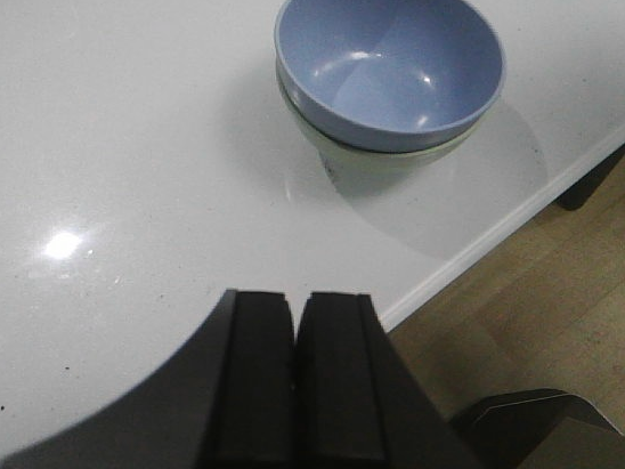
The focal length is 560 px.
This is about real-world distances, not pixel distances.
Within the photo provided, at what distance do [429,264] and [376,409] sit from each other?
0.871 ft

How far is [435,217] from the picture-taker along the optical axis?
0.35m

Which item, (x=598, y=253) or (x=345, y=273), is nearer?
(x=345, y=273)

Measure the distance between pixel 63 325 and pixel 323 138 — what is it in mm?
183

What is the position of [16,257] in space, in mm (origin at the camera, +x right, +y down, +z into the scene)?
(-180, 14, 339)

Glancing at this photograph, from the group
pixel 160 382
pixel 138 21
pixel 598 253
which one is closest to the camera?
pixel 160 382

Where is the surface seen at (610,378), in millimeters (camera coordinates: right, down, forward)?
(526, 252, 1023)

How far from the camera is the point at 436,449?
0.245 ft

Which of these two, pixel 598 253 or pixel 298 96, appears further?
pixel 598 253

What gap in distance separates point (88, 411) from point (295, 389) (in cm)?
25.0

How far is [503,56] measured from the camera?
319 millimetres

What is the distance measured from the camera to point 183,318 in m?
0.33

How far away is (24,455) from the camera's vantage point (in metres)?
0.07

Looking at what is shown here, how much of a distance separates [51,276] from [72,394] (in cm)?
7.1

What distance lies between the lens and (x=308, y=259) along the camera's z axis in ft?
1.11

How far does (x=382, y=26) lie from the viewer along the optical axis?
0.37m

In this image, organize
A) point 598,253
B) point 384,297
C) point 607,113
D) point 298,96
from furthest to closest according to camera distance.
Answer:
point 598,253, point 607,113, point 384,297, point 298,96

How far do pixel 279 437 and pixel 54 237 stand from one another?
0.31 m

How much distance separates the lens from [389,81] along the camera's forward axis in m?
0.37

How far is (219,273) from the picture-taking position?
1.103ft

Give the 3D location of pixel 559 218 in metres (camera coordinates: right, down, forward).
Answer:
(0.495, -0.033, 1.142)

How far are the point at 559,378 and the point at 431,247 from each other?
2.649 ft
